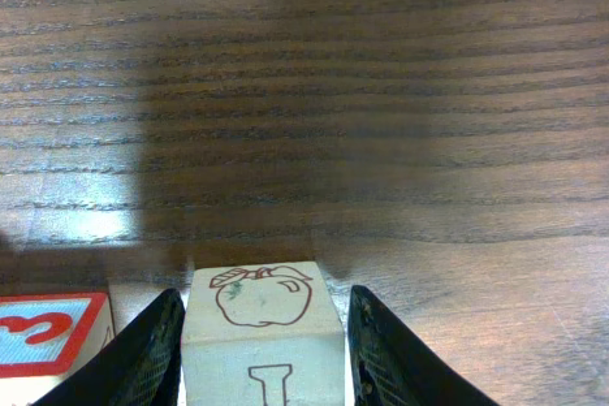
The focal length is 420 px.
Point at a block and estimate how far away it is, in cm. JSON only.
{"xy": [264, 329], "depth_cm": 7.8}
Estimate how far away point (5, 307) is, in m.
0.10
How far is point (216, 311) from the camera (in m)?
0.08
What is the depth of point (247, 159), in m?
0.10
